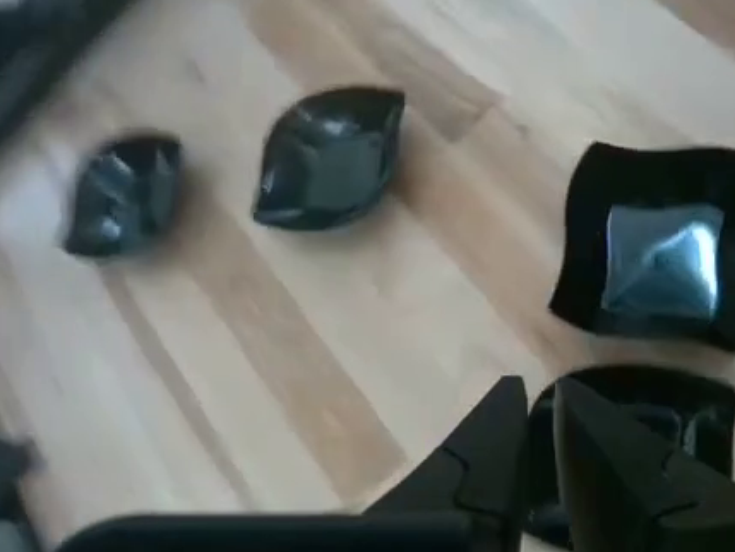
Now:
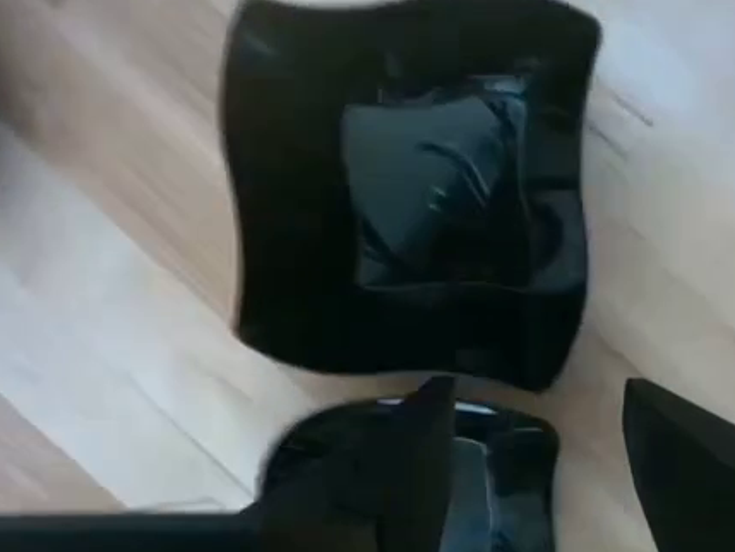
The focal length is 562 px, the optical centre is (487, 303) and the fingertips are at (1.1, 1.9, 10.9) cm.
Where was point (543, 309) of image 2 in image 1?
out of view
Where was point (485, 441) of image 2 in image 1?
[672, 405]
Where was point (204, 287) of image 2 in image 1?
[494, 298]
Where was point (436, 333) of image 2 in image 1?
[662, 322]
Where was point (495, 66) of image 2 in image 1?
[705, 189]
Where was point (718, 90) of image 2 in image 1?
out of view
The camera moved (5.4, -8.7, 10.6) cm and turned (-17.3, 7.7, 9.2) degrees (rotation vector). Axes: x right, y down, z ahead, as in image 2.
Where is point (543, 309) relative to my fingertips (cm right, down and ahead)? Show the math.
Same point in image 1: out of view, so can't triangulate
Depth ~ 13.5 cm
Right of the camera = (x - centre x) * depth / focal length = (543 - 487) * 13.5 / 562 = 1.3 cm
Down from the camera = (y - centre y) * depth / focal length = (309 - 303) * 13.5 / 562 = 0.1 cm
Offset = (right, down, depth) - fingertips = (1.3, 0.1, 13.5) - (1.1, 1.9, 10.9) = (0.2, -1.8, 2.6) cm
Between the fingers? no
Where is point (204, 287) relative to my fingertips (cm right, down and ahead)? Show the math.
Same point in image 1: (494, 298)
Lens distortion: small
Corrected for the turn = (494, 298) rotated by (17.3, -7.7, -9.2) degrees = (401, 127)
Disparity in x = 401 - 204 = 197 px
Pixels from centre = 401 - 487 = -86 px
Depth = (focal length * move right - pixels from centre * move ahead) / disparity = (562 * 5.4 - (-86) * 10.6) / 197 = (3034.8 - (-911.6)) / 197 = 3946.4 / 197 = 20.0 cm
Right of the camera = (x - centre x) * depth / focal length = (204 - 487) * 20.0 / 562 = -10.1 cm
Down from the camera = (y - centre y) * depth / focal length = (287 - 303) * 20.0 / 562 = -0.6 cm
Offset = (right, down, depth) - fingertips = (-10.1, -0.6, 20.0) - (1.1, 1.9, 10.9) = (-11.2, -2.5, 9.1) cm
Between the fingers? no
